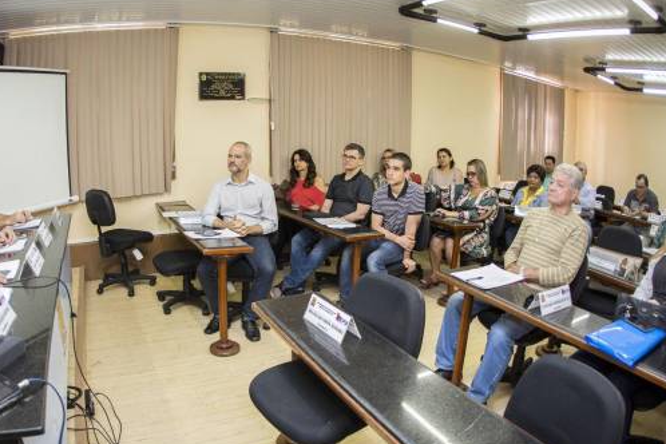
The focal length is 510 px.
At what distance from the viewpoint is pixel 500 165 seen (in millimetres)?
9232

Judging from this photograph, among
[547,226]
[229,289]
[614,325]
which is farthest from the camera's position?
[229,289]

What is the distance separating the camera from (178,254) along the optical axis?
14.8 feet

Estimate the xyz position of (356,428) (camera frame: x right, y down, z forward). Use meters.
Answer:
(0.09, 0.83, 1.99)

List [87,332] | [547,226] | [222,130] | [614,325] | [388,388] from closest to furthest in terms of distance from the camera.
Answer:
[388,388]
[614,325]
[547,226]
[87,332]
[222,130]

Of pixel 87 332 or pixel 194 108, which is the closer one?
pixel 87 332

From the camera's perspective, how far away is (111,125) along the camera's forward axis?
5.36m

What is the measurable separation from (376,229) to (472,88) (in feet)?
15.5

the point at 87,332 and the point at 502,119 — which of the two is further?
the point at 502,119

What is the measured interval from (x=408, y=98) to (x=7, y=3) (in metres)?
5.09

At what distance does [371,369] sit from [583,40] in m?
5.09

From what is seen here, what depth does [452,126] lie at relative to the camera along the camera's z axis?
27.0 feet

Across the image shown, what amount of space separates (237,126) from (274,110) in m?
0.51

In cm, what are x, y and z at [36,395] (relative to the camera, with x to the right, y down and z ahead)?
(-90, 53, 144)

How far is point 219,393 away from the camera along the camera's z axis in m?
3.14

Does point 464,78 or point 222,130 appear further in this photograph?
point 464,78

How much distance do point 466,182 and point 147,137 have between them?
4174mm

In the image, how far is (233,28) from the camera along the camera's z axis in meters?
5.99

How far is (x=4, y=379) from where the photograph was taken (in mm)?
1483

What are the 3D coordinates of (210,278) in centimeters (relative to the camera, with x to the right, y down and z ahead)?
(-102, 47, 410)

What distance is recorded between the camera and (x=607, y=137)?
36.8 feet

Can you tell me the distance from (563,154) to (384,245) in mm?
8047

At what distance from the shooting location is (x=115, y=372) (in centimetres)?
334
